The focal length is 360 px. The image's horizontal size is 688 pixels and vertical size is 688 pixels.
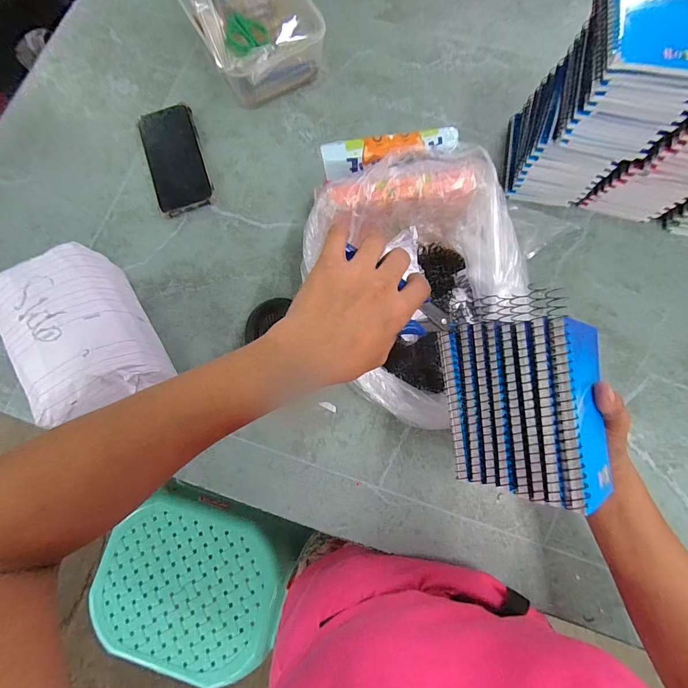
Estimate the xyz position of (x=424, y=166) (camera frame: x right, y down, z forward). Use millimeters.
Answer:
(84, -184, 378)

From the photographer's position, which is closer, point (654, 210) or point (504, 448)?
point (504, 448)

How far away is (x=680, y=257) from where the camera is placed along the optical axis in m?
0.474

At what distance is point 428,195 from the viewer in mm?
371

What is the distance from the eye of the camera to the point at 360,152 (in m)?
0.395

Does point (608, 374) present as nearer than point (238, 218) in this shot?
Yes

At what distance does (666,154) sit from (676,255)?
0.160 m

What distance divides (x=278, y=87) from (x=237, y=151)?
0.119m

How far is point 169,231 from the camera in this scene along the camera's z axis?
1.681 ft

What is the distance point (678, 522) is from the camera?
406mm

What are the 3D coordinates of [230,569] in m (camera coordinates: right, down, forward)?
(-0.200, 0.399, 0.645)

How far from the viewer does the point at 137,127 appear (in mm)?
549

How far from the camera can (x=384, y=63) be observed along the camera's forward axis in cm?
56.9

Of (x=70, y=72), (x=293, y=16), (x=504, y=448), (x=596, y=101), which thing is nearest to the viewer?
(x=504, y=448)

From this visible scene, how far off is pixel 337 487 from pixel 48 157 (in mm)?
649

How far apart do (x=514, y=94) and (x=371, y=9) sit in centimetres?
28.1

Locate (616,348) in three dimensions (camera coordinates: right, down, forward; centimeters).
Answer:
(33.6, 0.6, 44.9)

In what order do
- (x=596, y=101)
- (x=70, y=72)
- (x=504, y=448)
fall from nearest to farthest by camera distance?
1. (x=504, y=448)
2. (x=596, y=101)
3. (x=70, y=72)

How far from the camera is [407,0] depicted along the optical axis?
1.986 ft

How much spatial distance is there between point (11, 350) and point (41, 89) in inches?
19.86

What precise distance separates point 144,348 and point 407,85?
0.534 m

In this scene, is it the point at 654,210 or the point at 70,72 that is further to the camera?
the point at 70,72

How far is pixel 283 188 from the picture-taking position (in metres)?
0.529
